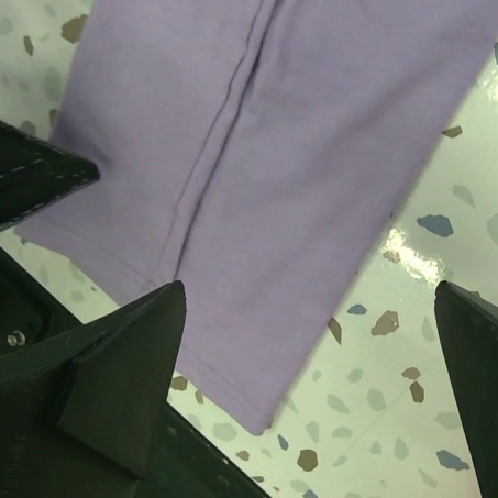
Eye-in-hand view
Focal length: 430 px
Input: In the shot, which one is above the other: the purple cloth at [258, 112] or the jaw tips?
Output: The purple cloth at [258, 112]
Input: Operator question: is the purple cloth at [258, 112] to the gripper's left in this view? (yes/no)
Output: Yes
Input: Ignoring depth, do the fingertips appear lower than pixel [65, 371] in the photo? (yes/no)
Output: No
